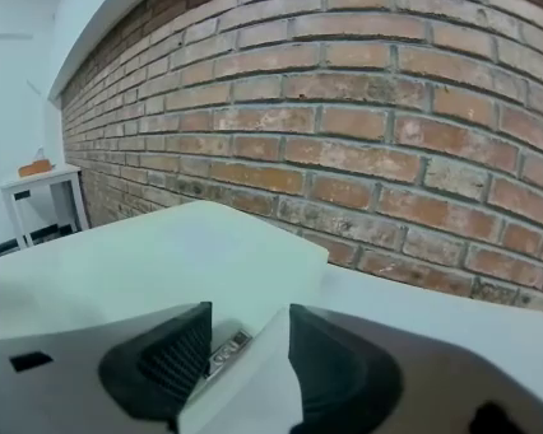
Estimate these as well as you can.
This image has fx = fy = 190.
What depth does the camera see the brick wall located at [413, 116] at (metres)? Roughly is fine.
Approximately 0.25 m
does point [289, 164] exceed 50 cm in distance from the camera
No
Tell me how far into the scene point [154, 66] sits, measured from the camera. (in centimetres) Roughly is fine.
Approximately 44 cm
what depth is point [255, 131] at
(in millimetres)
Approximately 372 mm
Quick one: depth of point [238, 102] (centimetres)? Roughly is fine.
Approximately 37 cm
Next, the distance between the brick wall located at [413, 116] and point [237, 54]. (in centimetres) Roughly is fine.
Approximately 36 cm
